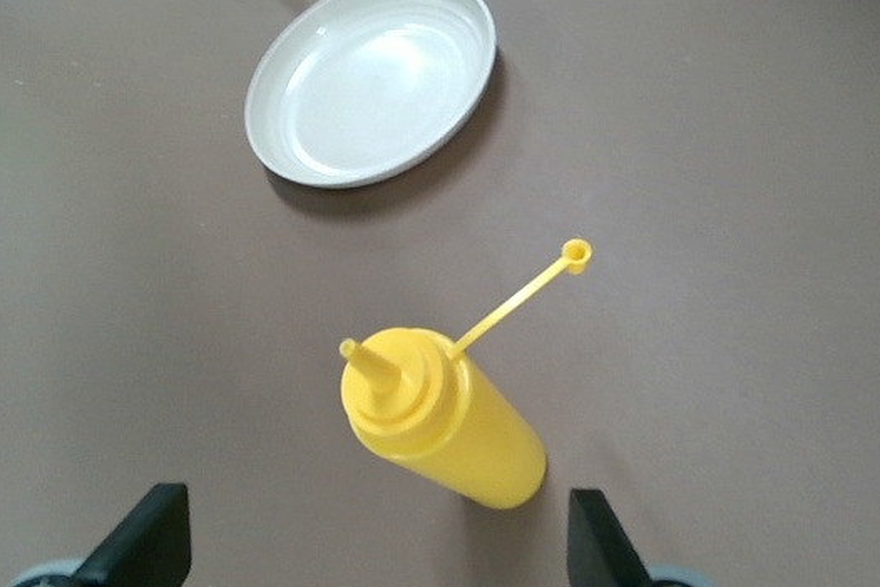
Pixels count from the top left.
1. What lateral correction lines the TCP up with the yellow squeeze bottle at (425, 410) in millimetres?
11 millimetres to the right
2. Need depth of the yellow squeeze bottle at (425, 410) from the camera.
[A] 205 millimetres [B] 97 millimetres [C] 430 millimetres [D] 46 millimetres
[A] 205 millimetres
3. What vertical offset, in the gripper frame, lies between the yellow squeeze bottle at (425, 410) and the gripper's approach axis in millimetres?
10 millimetres up
